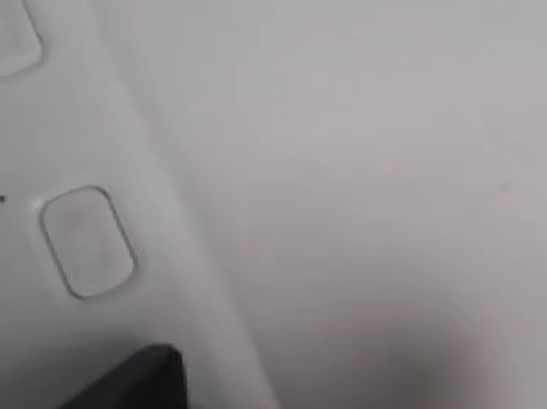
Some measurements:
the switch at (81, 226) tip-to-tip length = 1.8 cm.
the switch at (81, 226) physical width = 1.1 cm.
